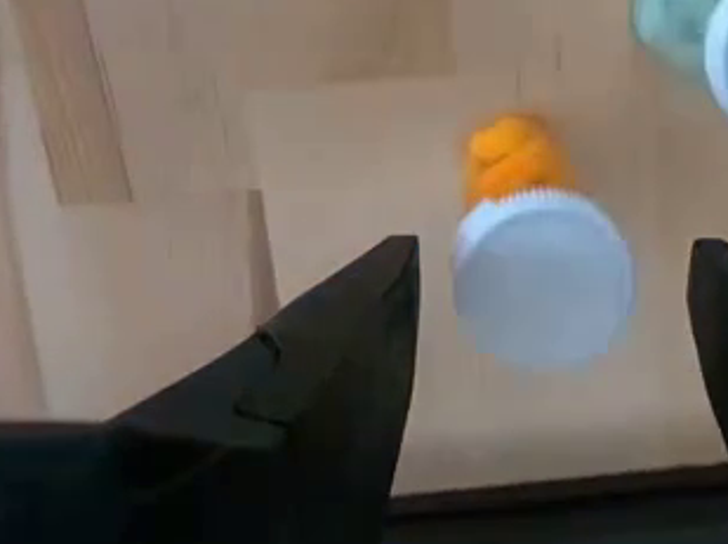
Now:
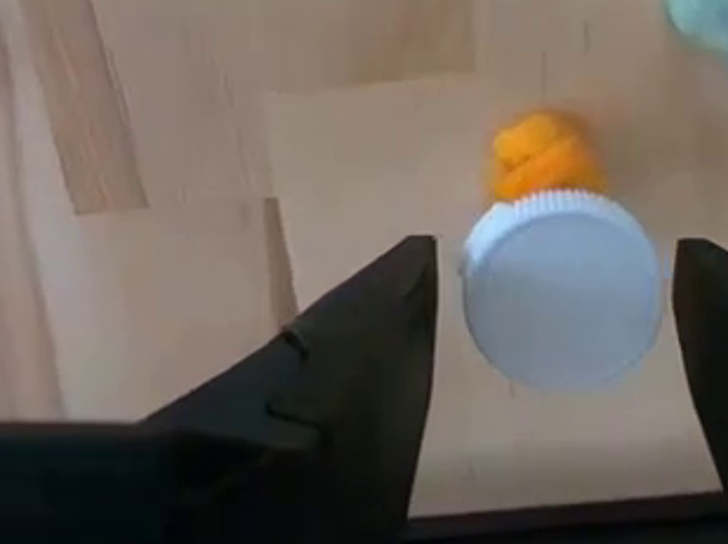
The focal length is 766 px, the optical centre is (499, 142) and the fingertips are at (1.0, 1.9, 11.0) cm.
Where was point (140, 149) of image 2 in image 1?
[126, 143]
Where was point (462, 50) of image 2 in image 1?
[441, 54]
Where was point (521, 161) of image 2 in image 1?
[497, 159]
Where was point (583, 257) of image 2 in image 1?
[561, 250]
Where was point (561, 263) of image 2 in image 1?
[542, 255]
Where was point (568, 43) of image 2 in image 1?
[541, 51]
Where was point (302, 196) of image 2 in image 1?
[284, 188]
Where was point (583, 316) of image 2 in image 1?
[569, 301]
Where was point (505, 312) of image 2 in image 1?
[491, 300]
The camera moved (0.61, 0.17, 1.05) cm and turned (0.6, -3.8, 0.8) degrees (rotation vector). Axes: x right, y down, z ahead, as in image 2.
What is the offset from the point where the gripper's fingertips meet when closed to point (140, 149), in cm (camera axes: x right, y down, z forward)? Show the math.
In image 1: (126, 143)
Lens distortion: small
Without the rotation = (126, 143) rotated by (-0.6, 3.8, -0.8) degrees = (187, 156)
Parallax in x = 187 - 140 = 47 px
Pixels from centre = 187 - 499 = -312 px
Depth = (focal length * move right - pixels from centre * move ahead) / parallax = (766 * 0.61 - (-312) * 1.05) / 47 = (467.26 - (-327.6)) / 47 = 794.86 / 47 = 16.9 cm
Right of the camera = (x - centre x) * depth / focal length = (140 - 499) * 16.9 / 766 = -7.9 cm
Down from the camera = (y - centre y) * depth / focal length = (149 - 142) * 16.9 / 766 = 0.2 cm
From the fingertips = (right, down, depth) - fingertips = (-7.9, 0.2, 16.9) - (1.0, 1.9, 11.0) = (-8.9, -1.7, 5.9) cm
Would the fingertips close on that exact spot? no
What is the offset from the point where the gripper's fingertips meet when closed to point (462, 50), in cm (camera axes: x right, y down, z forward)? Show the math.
In image 1: (441, 54)
Lens distortion: small
Without the rotation = (441, 54) rotated by (-0.6, 3.8, -0.8) degrees = (491, 63)
Parallax in x = 491 - 462 = 29 px
Pixels from centre = 491 - 499 = -8 px
Depth = (focal length * move right - pixels from centre * move ahead) / parallax = (766 * 0.61 - (-8) * 1.05) / 29 = (467.26 - (-8.4)) / 29 = 475.66 / 29 = 16.4 cm
Right of the camera = (x - centre x) * depth / focal length = (462 - 499) * 16.4 / 766 = -0.8 cm
Down from the camera = (y - centre y) * depth / focal length = (50 - 142) * 16.4 / 766 = -2.0 cm
From the fingertips = (right, down, depth) - fingertips = (-0.8, -2.0, 16.4) - (1.0, 1.9, 11.0) = (-1.8, -3.9, 5.4) cm
Would the fingertips close on that exact spot? no
